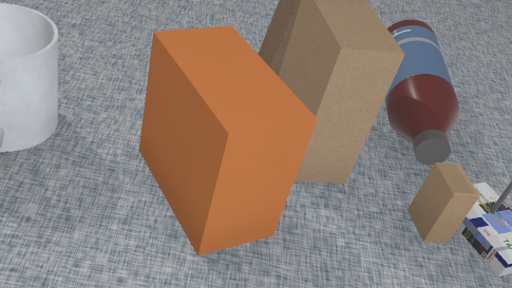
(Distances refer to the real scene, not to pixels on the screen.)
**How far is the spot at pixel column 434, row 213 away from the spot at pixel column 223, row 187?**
About 7.4 inches

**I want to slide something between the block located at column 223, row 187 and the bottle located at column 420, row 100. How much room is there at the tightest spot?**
About 6.2 inches

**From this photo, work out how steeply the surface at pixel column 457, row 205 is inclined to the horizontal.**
About 90 deg

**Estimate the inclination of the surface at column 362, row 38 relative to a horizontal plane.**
About 0 deg

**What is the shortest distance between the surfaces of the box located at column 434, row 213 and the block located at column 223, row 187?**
About 4.9 inches

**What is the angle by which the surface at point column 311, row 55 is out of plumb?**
About 0 deg

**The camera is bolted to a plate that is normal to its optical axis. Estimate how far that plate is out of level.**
About 53 deg

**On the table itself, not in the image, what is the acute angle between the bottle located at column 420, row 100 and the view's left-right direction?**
About 85 deg

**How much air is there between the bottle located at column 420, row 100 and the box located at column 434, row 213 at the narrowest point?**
About 1.6 inches

